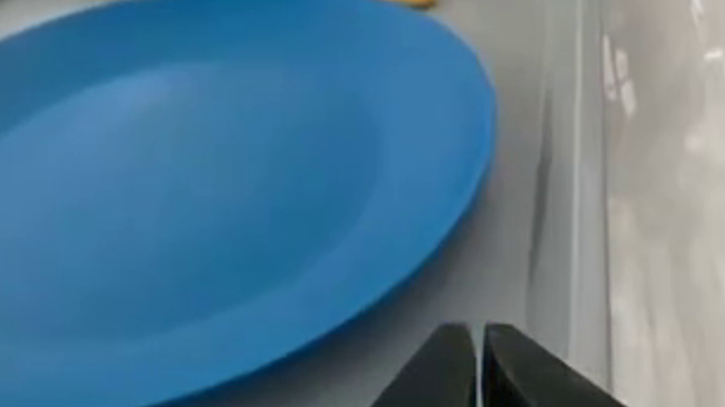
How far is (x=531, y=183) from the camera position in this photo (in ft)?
0.77

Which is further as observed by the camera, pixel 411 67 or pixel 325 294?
pixel 411 67

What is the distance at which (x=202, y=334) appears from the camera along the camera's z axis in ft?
0.65

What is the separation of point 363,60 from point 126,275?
11.8 centimetres

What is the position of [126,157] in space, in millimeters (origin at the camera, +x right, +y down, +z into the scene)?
(-81, -16, 272)

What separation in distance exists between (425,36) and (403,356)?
0.429 feet

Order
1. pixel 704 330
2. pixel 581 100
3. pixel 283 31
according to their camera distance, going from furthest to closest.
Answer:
pixel 283 31 → pixel 581 100 → pixel 704 330

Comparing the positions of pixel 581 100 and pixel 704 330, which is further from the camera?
pixel 581 100

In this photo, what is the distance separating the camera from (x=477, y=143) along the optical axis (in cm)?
22.1

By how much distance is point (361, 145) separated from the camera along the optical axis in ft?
0.83

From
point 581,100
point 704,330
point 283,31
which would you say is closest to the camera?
point 704,330

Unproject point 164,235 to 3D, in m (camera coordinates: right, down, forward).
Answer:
(-0.060, 0.010, 0.237)

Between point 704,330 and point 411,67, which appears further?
point 411,67

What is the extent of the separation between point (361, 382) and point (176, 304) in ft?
0.19

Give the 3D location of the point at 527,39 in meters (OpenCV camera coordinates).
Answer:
(0.066, -0.066, 0.304)

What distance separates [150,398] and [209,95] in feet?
0.49

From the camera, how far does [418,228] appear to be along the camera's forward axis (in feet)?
0.67

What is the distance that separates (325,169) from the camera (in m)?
0.25

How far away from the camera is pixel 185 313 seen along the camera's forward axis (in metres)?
0.21

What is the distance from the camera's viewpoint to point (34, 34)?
1.129ft

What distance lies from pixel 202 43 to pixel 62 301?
0.460ft

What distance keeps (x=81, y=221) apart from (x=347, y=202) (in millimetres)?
86

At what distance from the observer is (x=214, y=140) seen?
0.27m
